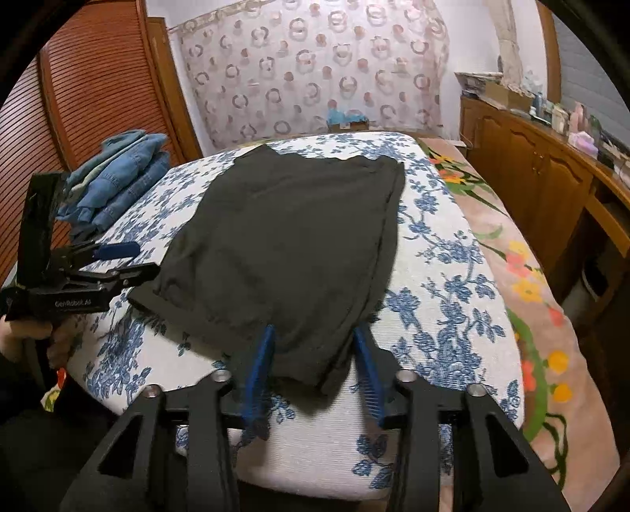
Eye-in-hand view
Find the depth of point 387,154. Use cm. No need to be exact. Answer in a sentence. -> It's roughly 31 cm from the lens.
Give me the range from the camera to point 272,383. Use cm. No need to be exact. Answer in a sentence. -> It's about 12 cm away.
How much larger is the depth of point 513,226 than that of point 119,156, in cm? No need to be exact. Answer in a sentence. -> I'd say 21 cm.
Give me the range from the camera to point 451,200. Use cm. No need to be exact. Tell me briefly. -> Around 21 cm.
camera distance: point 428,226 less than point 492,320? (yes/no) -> no
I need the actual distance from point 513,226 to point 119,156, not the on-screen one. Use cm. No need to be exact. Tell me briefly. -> About 103 cm.
